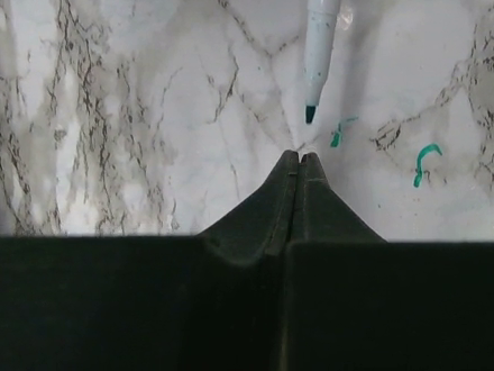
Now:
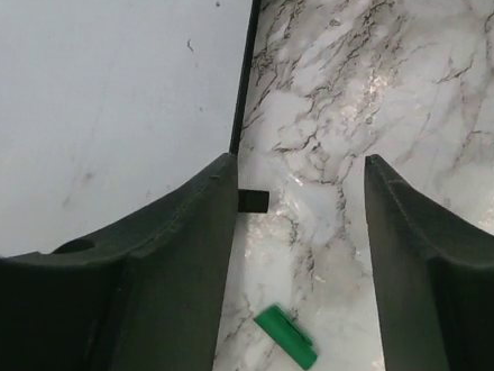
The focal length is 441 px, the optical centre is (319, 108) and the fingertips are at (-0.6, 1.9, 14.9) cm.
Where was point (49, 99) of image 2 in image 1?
out of view
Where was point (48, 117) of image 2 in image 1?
out of view
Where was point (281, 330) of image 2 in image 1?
out of view
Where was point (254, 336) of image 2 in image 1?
out of view
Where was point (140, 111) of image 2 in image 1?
out of view
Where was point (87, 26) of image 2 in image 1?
out of view
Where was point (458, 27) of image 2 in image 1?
[190, 27]
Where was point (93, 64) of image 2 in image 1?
out of view
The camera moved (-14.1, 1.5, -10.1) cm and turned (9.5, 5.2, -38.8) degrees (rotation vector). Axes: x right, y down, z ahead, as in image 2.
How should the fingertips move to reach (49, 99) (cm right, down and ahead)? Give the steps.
Match in image 1: out of view, so can't triangulate
Depth ≈ 19.5 cm
Right of the camera ≈ -12.1 cm
Down from the camera ≈ -0.4 cm
Offset = (right, down, depth) − fingertips = (-12.1, -0.4, 19.5) − (-0.6, 1.9, 14.9) = (-11.5, -2.3, 4.6) cm
Between the fingers? no
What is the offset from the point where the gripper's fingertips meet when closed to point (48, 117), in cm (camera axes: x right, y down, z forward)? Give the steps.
Match in image 1: out of view, so can't triangulate
Depth ≈ 19.5 cm
Right of the camera = (x − centre x) × depth ÷ focal length = (48 − 319) × 19.5 ÷ 441 = -12.0 cm
Down from the camera = (y − centre y) × depth ÷ focal length = (117 − 108) × 19.5 ÷ 441 = 0.4 cm
Offset = (right, down, depth) − fingertips = (-12.0, 0.4, 19.5) − (-0.6, 1.9, 14.9) = (-11.4, -1.5, 4.6) cm
Between the fingers? no
